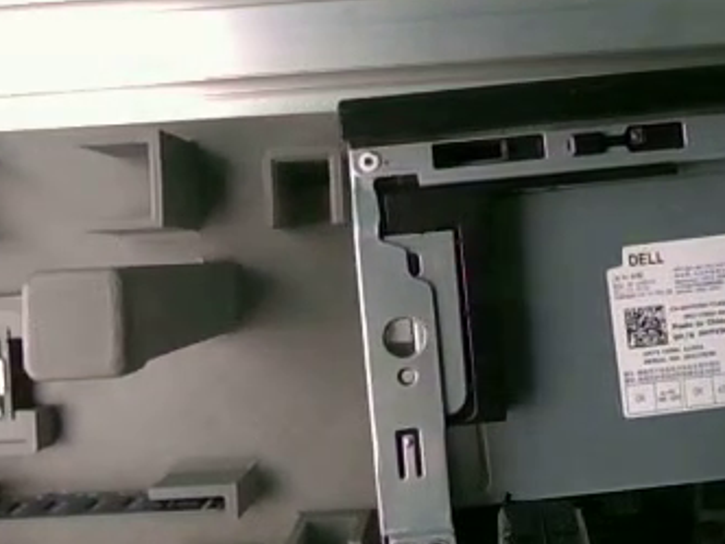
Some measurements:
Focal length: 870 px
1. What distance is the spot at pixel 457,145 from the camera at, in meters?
0.204 m, roughly.
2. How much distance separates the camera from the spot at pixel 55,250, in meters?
The spot at pixel 55,250 sits about 0.388 m away.
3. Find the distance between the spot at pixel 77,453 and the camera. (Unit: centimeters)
It's 39.1 cm away.
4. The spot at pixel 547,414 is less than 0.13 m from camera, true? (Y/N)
N
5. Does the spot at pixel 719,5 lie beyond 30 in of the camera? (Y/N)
N
